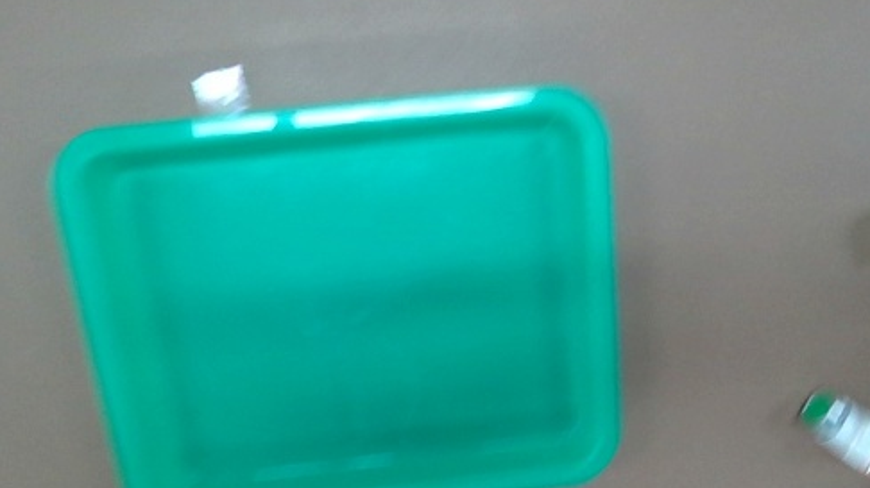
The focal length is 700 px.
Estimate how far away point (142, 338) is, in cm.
44.5
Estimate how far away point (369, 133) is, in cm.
43.3
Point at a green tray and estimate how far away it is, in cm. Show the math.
Location: (346, 306)
Edges: (88, 336), (612, 285)
Apparent span = √((612 − 88)² + (336 − 285)²) = 526 px
True span ≈ 33.0 cm
Distance from the camera = focal length × true span / apparent span = 700 × 33.0 / 526 = 43.9 cm
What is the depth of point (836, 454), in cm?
53.5
